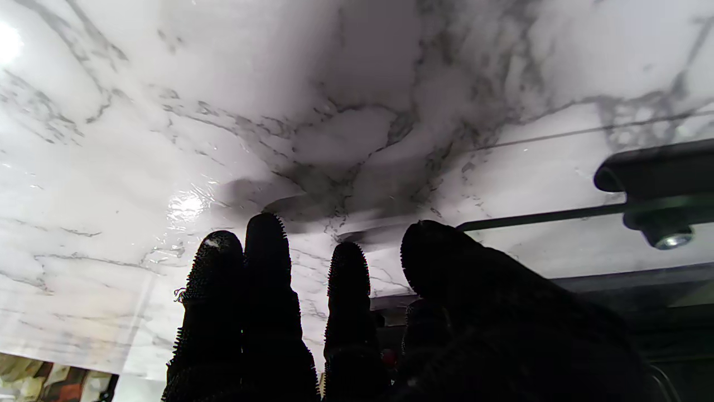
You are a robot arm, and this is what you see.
How far back from the lens is the handle at pixel (x=657, y=178)?
[1] 109 millimetres
[2] 171 millimetres
1
distance from the handle at pixel (x=657, y=178) to point (x=162, y=290)?
[1] 456 millimetres
[2] 162 millimetres
[3] 272 millimetres
3
Can you tell me whether point (x=317, y=77) or point (x=624, y=287) is closer to the camera?
[1] point (x=317, y=77)
[2] point (x=624, y=287)
1
